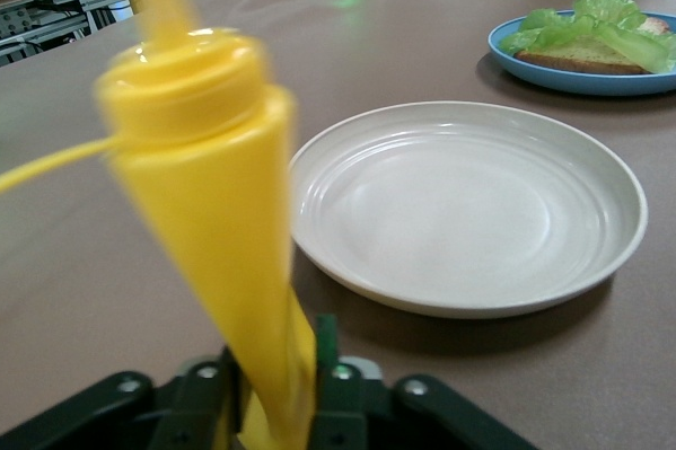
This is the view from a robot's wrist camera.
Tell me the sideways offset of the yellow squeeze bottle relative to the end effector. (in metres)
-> left 0.011 m
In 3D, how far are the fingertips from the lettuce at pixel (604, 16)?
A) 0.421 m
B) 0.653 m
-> A
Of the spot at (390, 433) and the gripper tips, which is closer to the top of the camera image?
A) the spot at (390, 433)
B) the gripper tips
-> B
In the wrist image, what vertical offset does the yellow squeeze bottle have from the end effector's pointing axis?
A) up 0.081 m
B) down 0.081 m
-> A
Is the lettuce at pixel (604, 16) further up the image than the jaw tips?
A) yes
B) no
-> A
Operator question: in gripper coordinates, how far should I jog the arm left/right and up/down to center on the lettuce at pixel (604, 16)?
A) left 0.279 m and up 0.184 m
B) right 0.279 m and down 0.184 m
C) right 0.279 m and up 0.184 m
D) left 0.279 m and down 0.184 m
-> C
